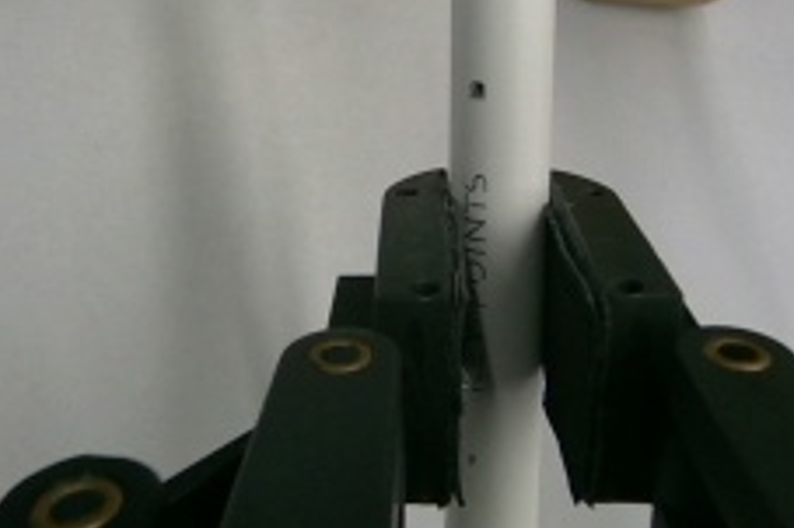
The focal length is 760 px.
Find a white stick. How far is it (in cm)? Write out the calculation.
Pixel: (508, 208)
Endpoints: (452, 184), (547, 185)
Apparent size = √((547 − 452)² + (185 − 184)²) = 95 px
Physical size ≈ 1.1 cm
Distance from the camera = focal length × physical size / apparent size = 760 × 1.1 / 95 = 8.8 cm
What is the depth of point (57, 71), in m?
0.144
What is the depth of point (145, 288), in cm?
14.0
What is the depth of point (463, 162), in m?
0.089
